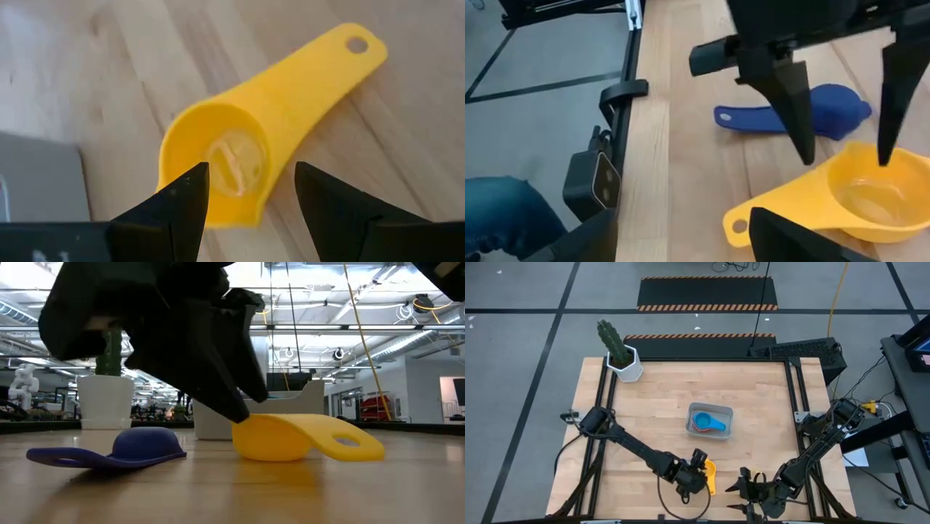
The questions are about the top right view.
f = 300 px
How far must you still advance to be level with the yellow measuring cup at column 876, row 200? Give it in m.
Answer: 0.093 meters
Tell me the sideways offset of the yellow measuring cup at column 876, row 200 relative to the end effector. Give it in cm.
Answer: 14.5 centimeters to the right
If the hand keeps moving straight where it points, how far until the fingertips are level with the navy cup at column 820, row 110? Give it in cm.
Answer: 16.0 centimeters
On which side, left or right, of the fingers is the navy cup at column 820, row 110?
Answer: right
